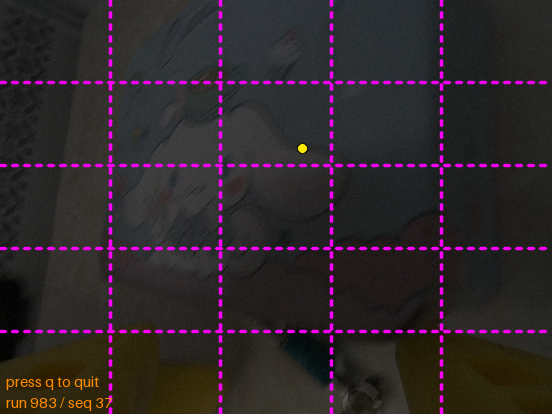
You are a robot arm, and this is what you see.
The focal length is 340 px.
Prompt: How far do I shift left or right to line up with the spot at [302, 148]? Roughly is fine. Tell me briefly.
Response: From here, 7 millimeters right.

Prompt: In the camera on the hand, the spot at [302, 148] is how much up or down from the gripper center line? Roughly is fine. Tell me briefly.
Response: You need 48 millimeters up.

